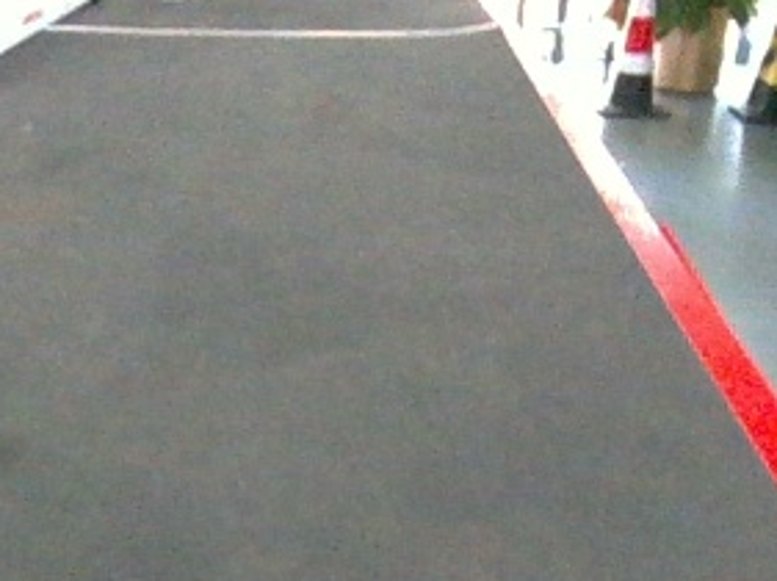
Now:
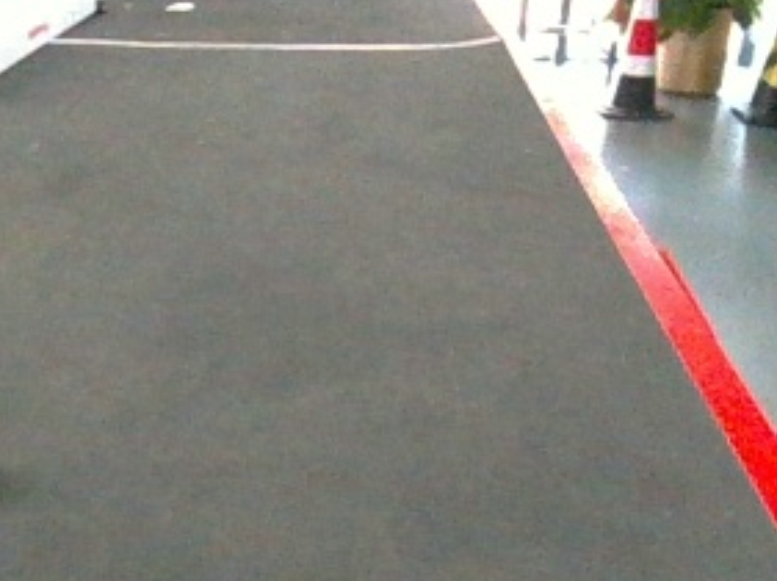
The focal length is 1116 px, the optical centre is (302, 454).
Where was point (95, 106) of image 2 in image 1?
[89, 89]
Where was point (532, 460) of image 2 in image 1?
[531, 427]
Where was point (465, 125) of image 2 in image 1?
[463, 107]
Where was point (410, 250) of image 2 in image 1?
[407, 226]
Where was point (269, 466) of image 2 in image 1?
[264, 432]
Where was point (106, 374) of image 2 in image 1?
[99, 344]
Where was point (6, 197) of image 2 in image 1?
out of view
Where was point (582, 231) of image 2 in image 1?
[580, 207]
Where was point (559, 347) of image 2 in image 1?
[559, 318]
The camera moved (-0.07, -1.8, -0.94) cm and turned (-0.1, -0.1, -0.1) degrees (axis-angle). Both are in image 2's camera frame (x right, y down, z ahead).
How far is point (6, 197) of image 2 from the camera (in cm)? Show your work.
Same point in image 1: out of view, so can't triangulate
Depth by eye ≈ 91.0 cm
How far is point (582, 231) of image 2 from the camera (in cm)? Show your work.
Same point in image 1: (580, 207)
Lens distortion: small
With the camera's turn undone = (580, 207) rotated by (0.1, 0.1, 0.1) degrees = (583, 205)
Parallax in y = 205 − 231 = -26 px
Pixels from centre = 205 − 454 = -249 px
Depth = (focal length × move down − pixels from centre × move ahead) ÷ parallax = (1116 × (-1.8) − (-249) × (-0.94)) ÷ (-26) = (-2008.8 − 234.06) ÷ (-26) = -2242.86 ÷ (-26) = 86.3 cm
